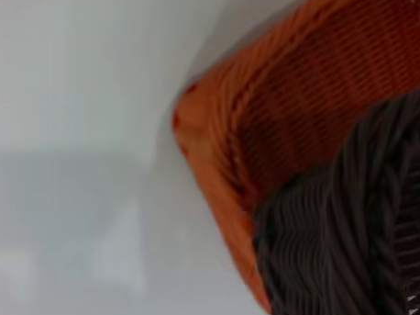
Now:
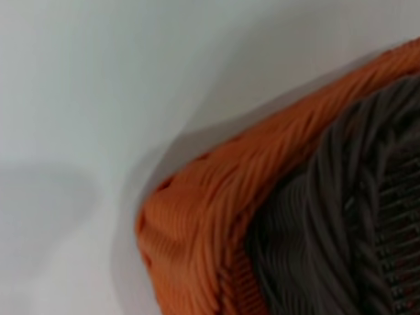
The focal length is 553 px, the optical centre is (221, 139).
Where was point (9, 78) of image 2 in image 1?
[52, 12]
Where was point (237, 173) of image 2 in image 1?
[237, 62]
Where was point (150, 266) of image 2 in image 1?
[188, 156]
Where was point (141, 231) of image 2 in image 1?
[176, 128]
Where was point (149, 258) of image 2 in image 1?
[184, 147]
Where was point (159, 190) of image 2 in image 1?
[188, 92]
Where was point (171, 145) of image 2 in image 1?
[193, 57]
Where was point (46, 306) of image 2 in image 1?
[110, 193]
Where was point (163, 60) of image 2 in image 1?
out of view
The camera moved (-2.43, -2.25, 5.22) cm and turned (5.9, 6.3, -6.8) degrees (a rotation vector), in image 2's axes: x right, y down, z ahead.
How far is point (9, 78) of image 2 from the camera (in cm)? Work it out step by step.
Match in image 1: (52, 12)
Lens distortion: small
Corrected for the turn = (52, 12) rotated by (-5.9, -6.3, 6.8) degrees = (1, 44)
Parallax in y = 44 - 78 = -34 px
Pixels from centre = 44 - 139 = -95 px
Depth = (focal length · move down - pixels from centre · move ahead) / parallax = (553 · (-2.25) - (-95) · 5.22) / (-34) = (-1244.25 - (-495.9)) / (-34) = -748.35 / (-34) = 22.0 cm
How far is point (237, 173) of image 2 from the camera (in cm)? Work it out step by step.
Match in image 1: (237, 62)
Lens distortion: small
Corrected for the turn = (237, 62) rotated by (-5.9, -6.3, 6.8) degrees = (182, 118)
Parallax in x = 182 - 237 = -55 px
Pixels from centre = 182 - 221 = -39 px
Depth = (focal length · move right - pixels from centre · move ahead) / parallax = (553 · (-2.43) - (-39) · 5.22) / (-55) = (-1343.79 - (-203.58)) / (-55) = -1140.21 / (-55) = 20.7 cm
